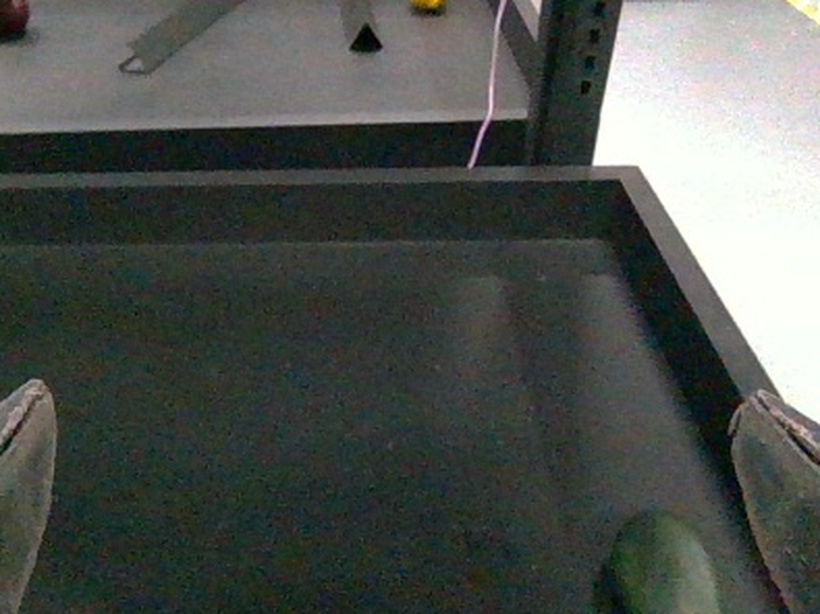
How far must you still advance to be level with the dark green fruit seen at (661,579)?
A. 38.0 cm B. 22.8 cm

B. 22.8 cm

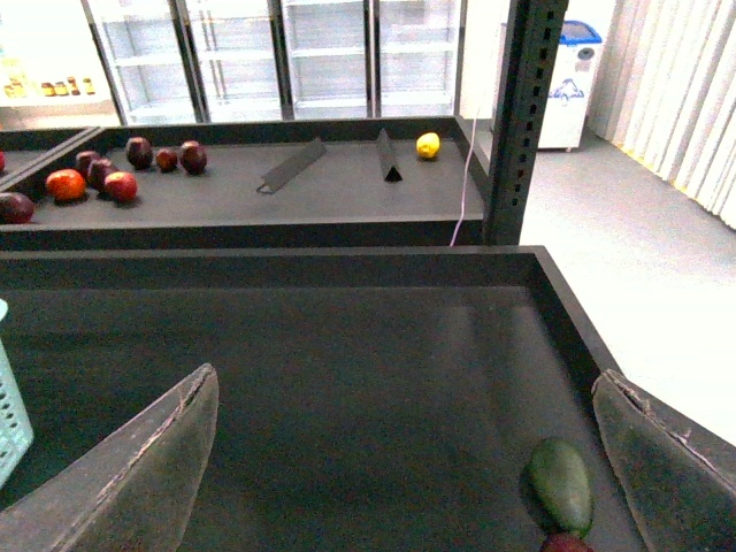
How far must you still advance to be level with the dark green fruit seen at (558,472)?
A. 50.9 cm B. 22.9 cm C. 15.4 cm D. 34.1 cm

B. 22.9 cm

